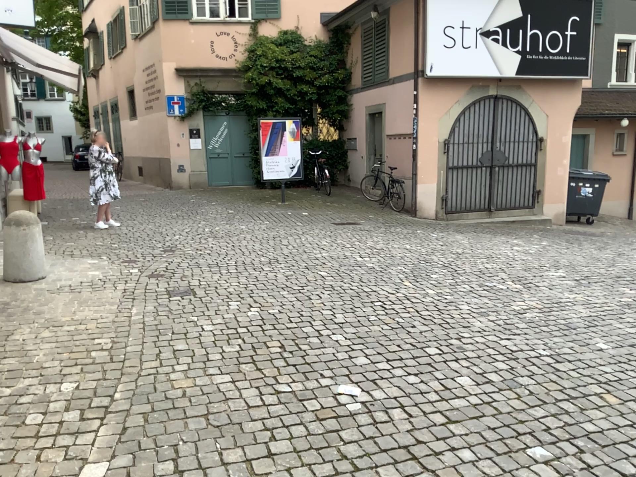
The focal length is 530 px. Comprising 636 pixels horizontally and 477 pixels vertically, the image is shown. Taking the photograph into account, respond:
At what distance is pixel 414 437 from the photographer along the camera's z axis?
2676 millimetres

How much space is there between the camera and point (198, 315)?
4.37 m

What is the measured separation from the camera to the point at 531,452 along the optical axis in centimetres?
259

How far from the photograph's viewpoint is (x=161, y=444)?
2.54 m

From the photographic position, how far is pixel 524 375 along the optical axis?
345cm

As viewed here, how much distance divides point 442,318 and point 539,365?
1016mm

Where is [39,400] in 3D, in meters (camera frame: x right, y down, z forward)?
(-1.50, 0.89, 2.90)

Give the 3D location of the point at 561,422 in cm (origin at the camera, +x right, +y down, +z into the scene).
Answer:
(136, 100, 288)

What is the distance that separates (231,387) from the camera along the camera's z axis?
123 inches

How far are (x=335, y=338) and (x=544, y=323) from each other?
1.87 meters

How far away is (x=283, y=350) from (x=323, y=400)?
75 centimetres

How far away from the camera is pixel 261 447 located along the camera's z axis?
8.31 ft

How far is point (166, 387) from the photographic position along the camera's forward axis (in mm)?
3094

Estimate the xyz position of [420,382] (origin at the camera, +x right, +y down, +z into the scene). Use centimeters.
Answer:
(67, 90, 328)

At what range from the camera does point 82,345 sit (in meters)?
3.65

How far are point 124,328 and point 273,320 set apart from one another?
1.15 metres

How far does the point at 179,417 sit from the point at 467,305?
300cm
